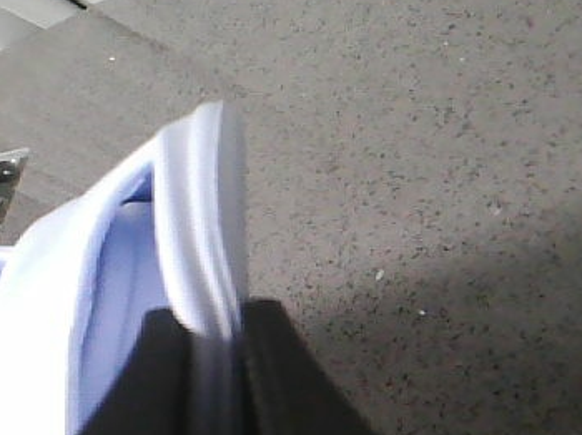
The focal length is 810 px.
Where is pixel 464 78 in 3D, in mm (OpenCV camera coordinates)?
(88, -71, 420)

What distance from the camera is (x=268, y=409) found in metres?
0.086

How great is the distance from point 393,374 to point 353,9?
0.244 m

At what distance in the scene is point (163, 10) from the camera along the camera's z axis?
746mm

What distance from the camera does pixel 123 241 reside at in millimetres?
159

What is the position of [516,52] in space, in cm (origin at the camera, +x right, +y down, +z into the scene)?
(10.8, -8.0, 40.1)

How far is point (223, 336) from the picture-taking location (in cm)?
10.4

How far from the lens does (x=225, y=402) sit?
0.097m

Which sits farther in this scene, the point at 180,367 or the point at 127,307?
the point at 127,307

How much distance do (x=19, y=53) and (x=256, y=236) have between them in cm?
69.3

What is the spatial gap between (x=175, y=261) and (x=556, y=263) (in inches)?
10.27

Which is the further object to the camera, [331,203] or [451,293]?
[331,203]

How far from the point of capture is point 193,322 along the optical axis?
0.346 feet

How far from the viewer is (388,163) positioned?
43.7cm

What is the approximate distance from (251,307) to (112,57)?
725mm

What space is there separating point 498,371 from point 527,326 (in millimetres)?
22

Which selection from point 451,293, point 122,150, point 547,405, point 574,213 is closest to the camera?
point 547,405

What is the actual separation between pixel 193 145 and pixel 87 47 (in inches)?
30.94

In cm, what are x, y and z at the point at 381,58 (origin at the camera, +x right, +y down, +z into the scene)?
(5.3, -9.3, 47.5)

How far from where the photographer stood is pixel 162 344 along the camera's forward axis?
101 mm

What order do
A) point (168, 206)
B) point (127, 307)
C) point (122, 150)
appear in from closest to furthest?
point (168, 206)
point (127, 307)
point (122, 150)

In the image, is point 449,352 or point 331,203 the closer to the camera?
point 449,352

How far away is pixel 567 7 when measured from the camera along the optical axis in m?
0.389
